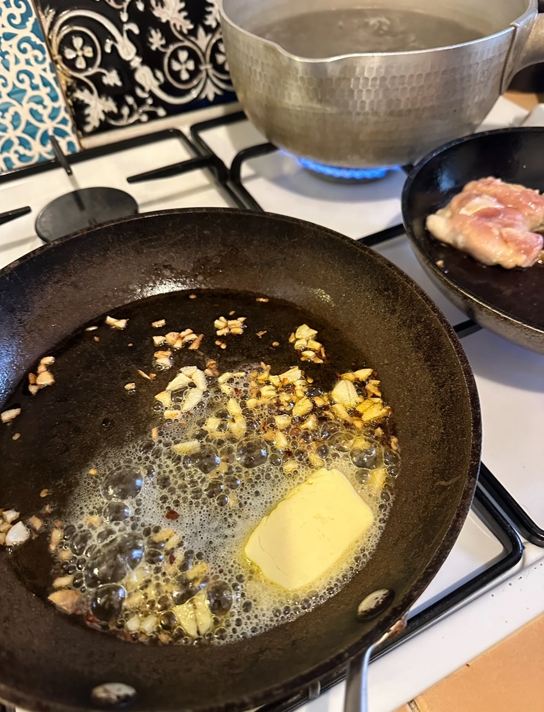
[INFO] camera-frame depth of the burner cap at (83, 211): 21.1 in
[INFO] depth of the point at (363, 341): 18.4 in
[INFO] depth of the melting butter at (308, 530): 15.4 in
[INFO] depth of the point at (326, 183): 22.4 in
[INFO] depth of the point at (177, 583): 15.0 in
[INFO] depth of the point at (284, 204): 21.8 in
